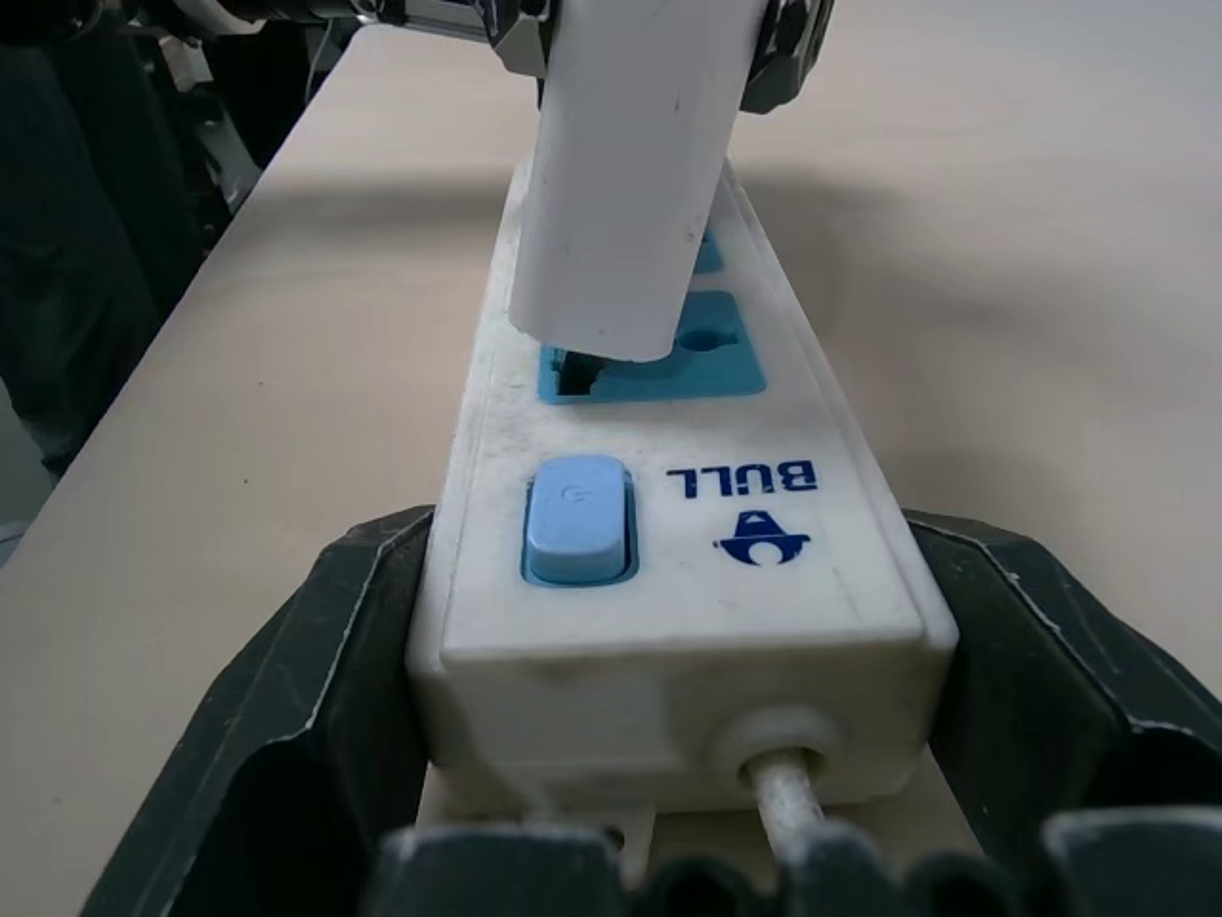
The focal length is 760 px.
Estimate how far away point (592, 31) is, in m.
0.08
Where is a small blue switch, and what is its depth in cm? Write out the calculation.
Location: (579, 491)
Edges: (527, 520), (627, 520)
Apparent span = 627 - 527 = 100 px
True span ≈ 1.0 cm
Depth = focal length × true span / apparent span = 760 × 1.0 / 100 = 7.6 cm
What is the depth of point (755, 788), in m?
0.08
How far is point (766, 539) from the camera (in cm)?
8.0
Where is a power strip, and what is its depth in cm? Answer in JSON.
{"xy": [778, 619], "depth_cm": 7.2}
